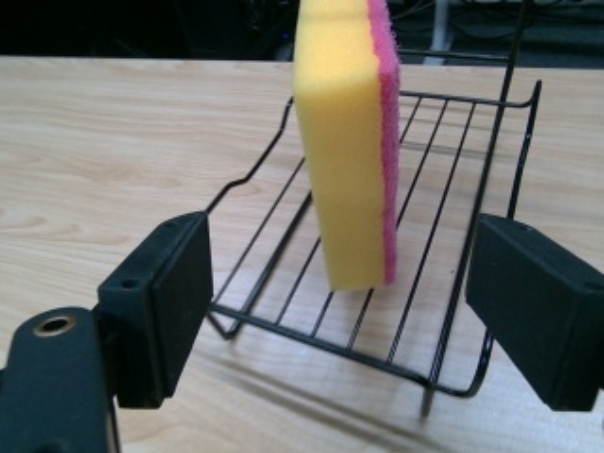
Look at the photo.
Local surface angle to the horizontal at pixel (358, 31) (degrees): 0
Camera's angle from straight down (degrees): 41
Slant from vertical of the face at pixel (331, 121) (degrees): 4
